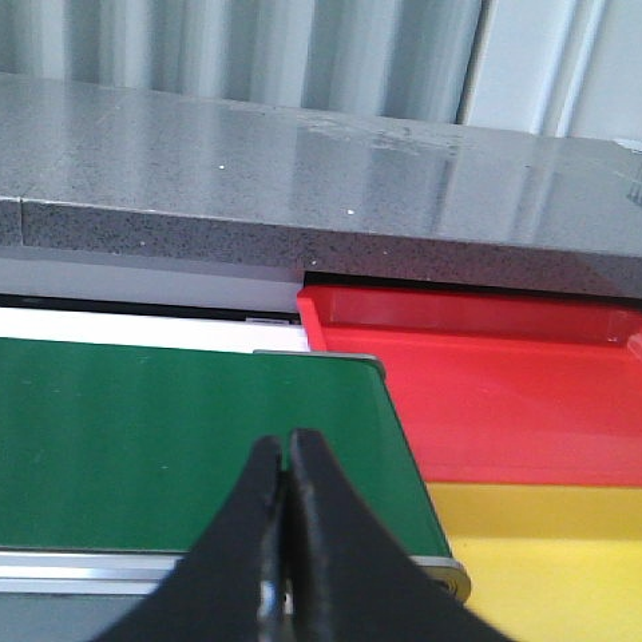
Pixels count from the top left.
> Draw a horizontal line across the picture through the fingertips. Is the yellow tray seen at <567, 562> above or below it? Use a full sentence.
In the picture, the yellow tray seen at <567, 562> is below the fingertips.
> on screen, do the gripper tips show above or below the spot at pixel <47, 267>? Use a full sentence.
The gripper tips appear below the spot at pixel <47, 267> in the image.
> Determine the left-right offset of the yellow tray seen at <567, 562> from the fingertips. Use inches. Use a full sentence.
Seen from the wrist camera, the yellow tray seen at <567, 562> is offset from the fingertips by 5.8 in right.
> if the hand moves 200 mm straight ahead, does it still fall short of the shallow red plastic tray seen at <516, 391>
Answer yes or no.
yes
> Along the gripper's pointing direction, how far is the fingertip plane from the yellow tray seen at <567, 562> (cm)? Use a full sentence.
For the fingertips to be even with the yellow tray seen at <567, 562>, the arm must advance 18.8 cm.
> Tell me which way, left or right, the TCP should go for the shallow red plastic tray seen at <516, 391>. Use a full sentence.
For alignment with the shallow red plastic tray seen at <516, 391>, the direction of travel is right.
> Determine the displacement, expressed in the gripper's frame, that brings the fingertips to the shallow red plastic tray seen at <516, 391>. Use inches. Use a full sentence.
In the end effector's own frame, reaching the shallow red plastic tray seen at <516, 391> takes a move of 6.9 in right, 6.7 in down and 14.1 in forward.
